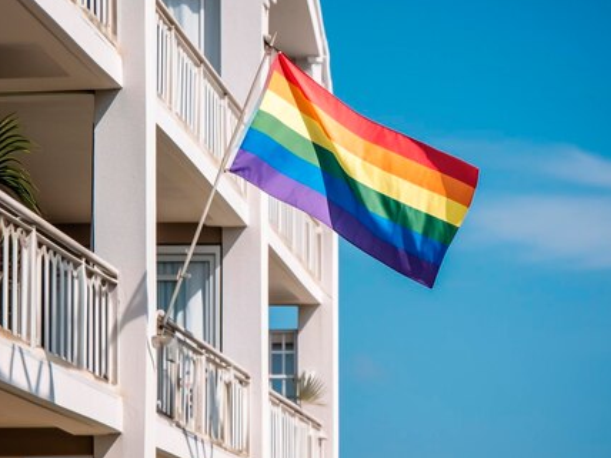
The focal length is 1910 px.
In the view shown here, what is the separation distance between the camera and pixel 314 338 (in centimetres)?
3158

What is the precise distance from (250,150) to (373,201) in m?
1.24

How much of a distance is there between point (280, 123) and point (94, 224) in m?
1.87

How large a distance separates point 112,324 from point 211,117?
5.34 metres

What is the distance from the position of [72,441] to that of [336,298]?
624 inches

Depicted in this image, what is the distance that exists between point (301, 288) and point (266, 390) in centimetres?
636

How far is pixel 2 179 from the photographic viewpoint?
15.1m

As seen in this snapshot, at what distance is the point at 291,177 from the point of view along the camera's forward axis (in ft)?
55.6

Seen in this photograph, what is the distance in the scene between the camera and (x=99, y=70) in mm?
16342

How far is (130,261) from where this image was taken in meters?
16.7

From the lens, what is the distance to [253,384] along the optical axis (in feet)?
75.8

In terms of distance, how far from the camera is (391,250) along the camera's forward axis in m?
17.3

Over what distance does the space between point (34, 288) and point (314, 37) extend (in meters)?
16.1

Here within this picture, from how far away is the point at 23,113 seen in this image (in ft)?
60.7

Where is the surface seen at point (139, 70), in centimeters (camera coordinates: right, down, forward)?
(-148, -141, 1691)

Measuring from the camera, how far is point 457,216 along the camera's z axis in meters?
17.4

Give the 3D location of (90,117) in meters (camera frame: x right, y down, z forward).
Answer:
(-2.12, -1.10, 18.82)

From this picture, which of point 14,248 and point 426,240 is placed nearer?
point 14,248

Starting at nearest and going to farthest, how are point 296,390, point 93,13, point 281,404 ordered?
point 93,13
point 281,404
point 296,390

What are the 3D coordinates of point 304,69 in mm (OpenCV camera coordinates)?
(-11, -2576, 30748)

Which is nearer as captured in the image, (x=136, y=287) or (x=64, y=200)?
(x=136, y=287)

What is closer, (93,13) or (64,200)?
(93,13)

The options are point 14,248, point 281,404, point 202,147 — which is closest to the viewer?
point 14,248
